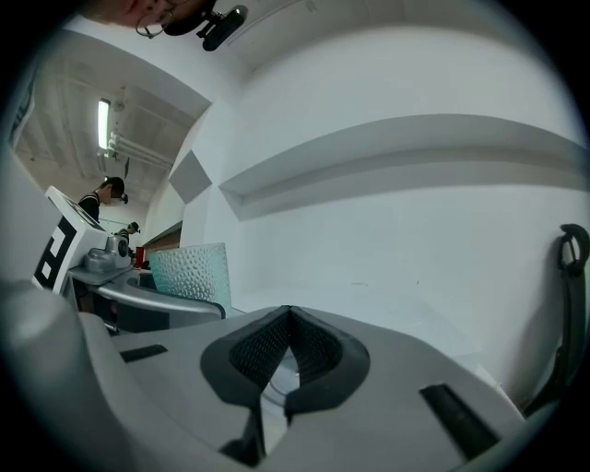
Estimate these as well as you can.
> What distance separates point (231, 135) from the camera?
653 millimeters
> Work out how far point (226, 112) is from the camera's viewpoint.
650 millimeters
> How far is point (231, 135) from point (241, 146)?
189 millimeters
